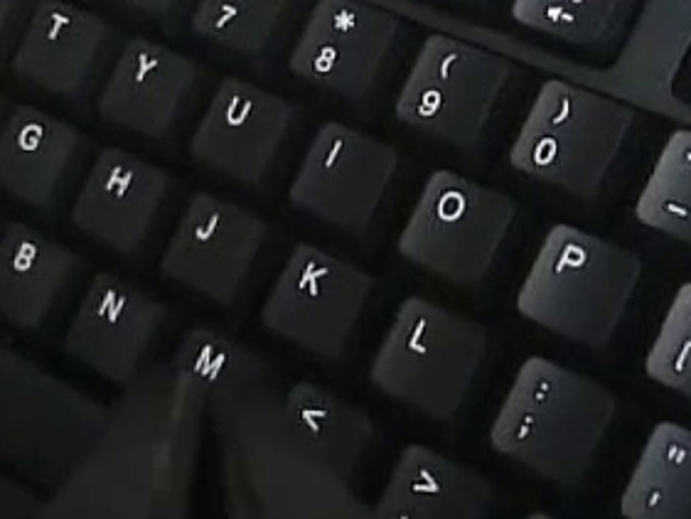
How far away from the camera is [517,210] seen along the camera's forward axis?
186mm

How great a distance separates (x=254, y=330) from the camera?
0.19 m

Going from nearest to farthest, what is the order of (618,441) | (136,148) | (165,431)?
(165,431), (618,441), (136,148)

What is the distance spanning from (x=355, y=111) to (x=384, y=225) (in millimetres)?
19

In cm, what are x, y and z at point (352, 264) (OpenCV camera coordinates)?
(0.1, 0.1, 19.2)

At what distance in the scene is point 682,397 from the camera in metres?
0.18

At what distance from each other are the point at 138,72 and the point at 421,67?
0.05 meters

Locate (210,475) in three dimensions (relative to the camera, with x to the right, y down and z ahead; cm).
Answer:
(-1.1, 1.8, 9.9)

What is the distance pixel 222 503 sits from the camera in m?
0.09

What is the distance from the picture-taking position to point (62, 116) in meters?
0.21

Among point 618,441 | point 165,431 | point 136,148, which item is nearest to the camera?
point 165,431

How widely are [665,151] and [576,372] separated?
0.03 m

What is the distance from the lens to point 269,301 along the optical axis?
0.631ft

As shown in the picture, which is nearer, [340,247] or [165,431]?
[165,431]

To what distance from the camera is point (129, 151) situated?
0.668 feet

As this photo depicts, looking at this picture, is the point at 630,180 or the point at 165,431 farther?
the point at 630,180

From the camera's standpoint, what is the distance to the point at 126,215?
0.20m

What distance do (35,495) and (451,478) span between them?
69 millimetres

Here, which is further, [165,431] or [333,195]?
[333,195]

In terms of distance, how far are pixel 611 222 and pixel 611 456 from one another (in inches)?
1.31

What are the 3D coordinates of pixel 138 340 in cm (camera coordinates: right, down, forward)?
(-3.4, 1.3, 19.6)

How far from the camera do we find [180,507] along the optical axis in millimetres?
89
